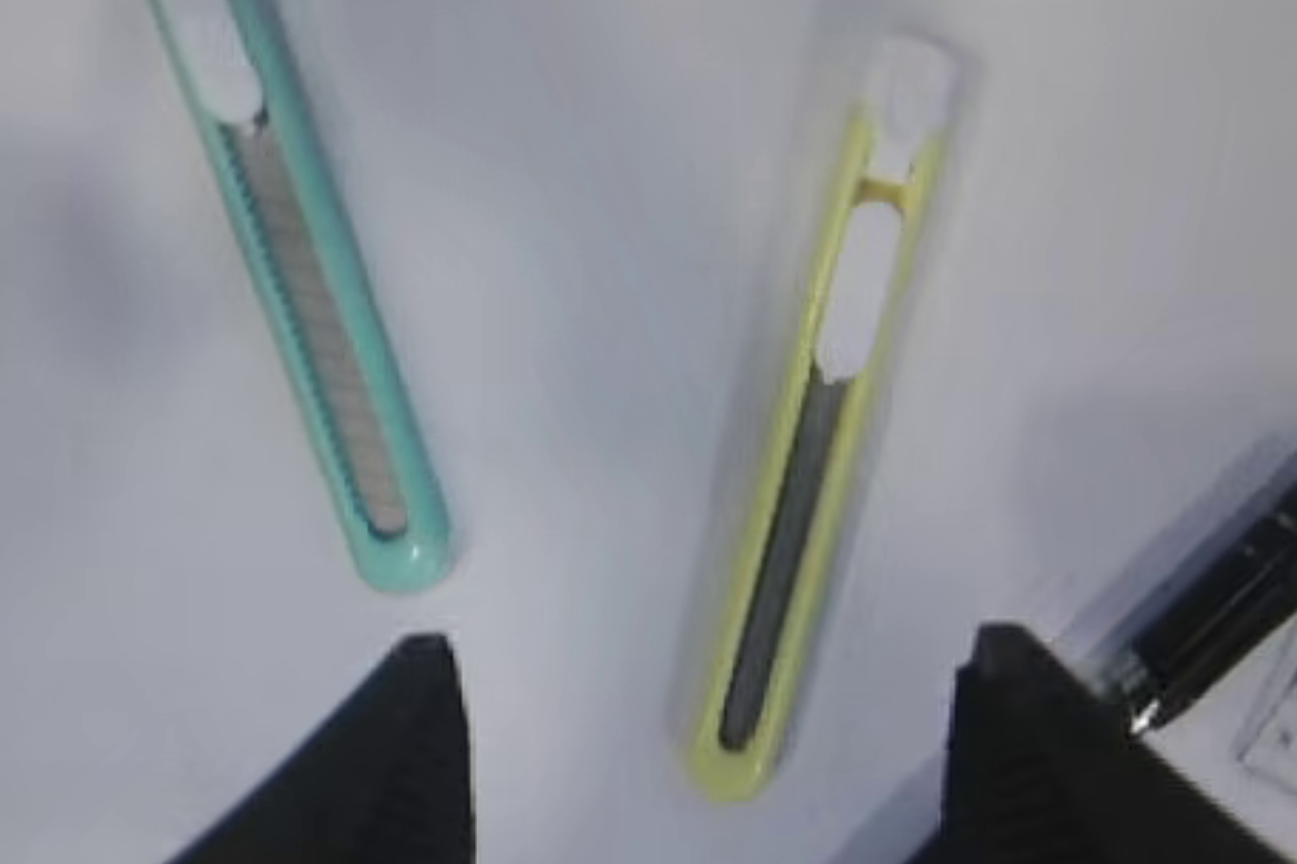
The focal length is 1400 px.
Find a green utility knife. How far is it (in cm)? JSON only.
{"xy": [269, 178], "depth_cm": 21.7}
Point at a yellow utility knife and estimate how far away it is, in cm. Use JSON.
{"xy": [813, 420], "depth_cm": 22.6}
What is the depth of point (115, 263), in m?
0.23
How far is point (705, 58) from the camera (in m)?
0.22
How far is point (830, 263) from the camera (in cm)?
22.2
